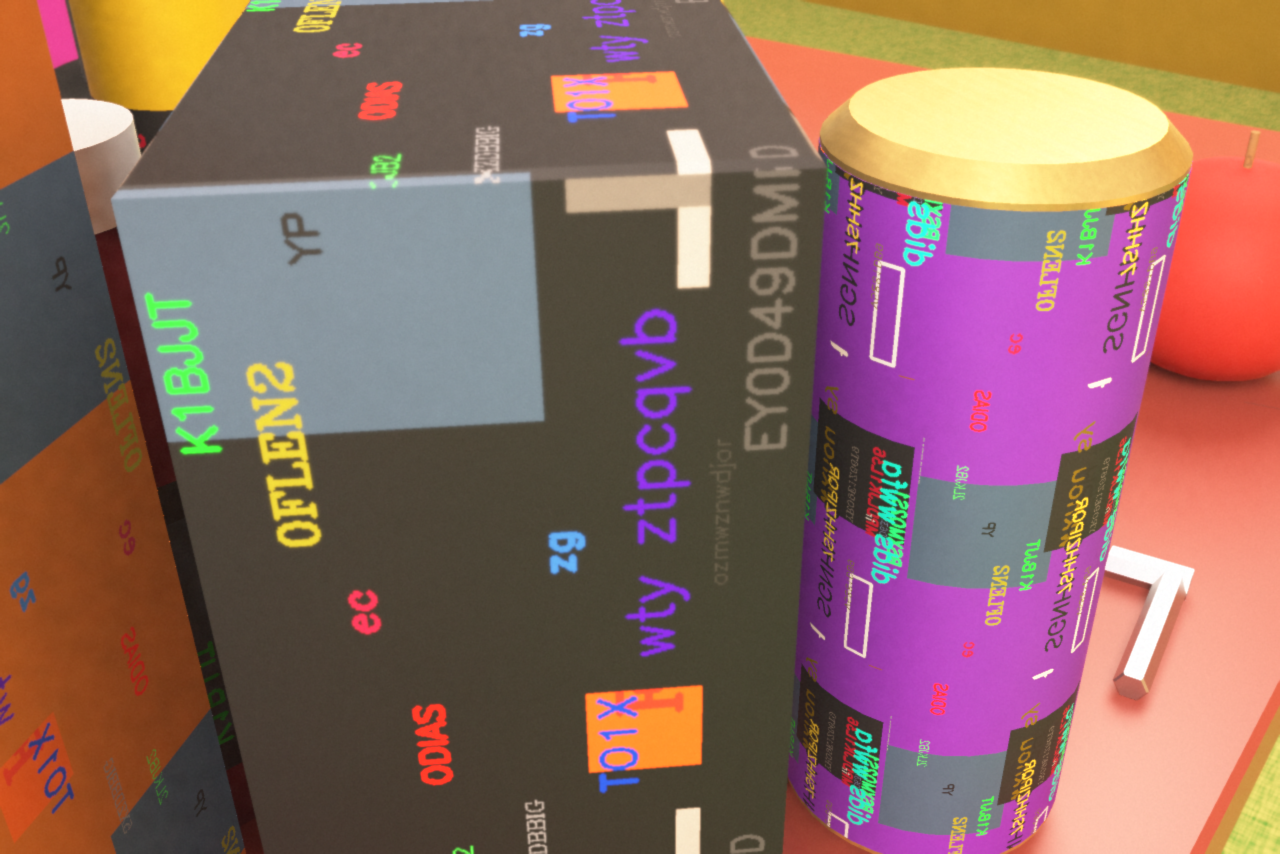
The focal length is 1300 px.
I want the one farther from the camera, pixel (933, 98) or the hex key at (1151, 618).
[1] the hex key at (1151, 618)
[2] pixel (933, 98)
1
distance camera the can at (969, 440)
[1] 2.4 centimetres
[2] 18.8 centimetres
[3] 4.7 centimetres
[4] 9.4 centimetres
2
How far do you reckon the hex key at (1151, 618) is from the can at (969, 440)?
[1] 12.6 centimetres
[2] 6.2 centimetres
1
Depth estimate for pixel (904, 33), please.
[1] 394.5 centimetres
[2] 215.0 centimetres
1
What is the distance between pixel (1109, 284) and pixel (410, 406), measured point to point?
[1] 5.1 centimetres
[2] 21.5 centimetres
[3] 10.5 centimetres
3
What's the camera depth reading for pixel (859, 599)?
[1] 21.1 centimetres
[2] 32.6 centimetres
1
